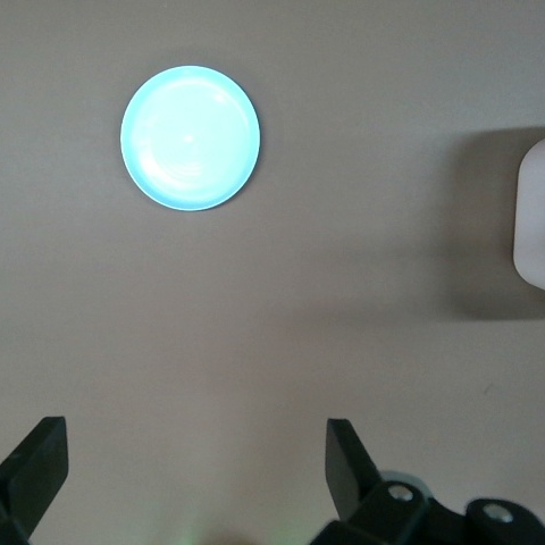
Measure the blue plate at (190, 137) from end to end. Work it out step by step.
Physical size: about 18.6 cm
Edges: (190, 66), (190, 210)
Apparent size = 210 - 66 = 144 px
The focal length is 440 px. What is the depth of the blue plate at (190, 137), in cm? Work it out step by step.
Distance = focal length * physical size / apparent size = 440 * 18.6 / 144 = 56.8 cm
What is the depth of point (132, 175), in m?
0.592
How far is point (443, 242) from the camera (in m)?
0.597
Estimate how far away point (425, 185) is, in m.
0.587
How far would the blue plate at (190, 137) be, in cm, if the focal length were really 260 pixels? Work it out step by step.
Distance = focal length * physical size / apparent size = 260 * 18.6 / 144 = 33.6 cm
